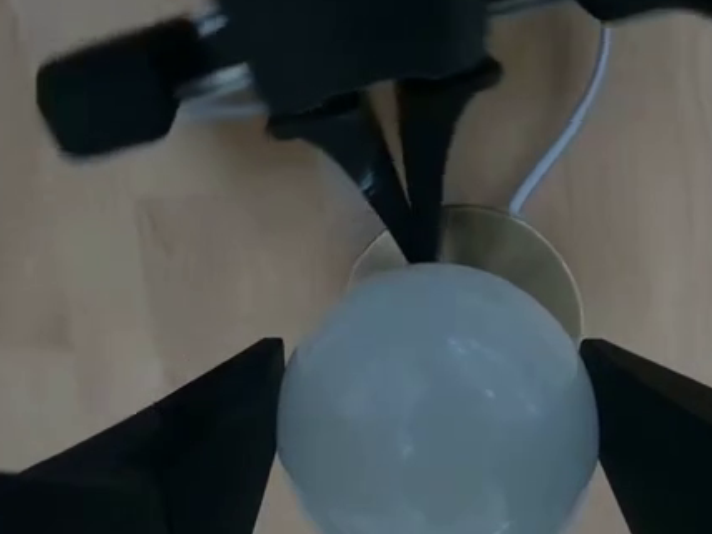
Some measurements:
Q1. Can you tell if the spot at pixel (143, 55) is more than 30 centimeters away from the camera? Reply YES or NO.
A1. NO.

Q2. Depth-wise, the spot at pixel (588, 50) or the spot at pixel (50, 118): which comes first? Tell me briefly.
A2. The spot at pixel (50, 118), it seems.

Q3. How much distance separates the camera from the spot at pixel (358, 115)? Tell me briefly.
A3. The depth is 16.5 centimeters.

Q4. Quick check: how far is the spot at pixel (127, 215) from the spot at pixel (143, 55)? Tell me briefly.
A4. Straight line: 11.5 centimeters.

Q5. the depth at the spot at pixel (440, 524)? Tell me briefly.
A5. It's roughly 8.8 centimeters from the lens.

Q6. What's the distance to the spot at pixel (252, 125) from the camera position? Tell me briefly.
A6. Roughly 23.2 centimeters from the viewpoint.

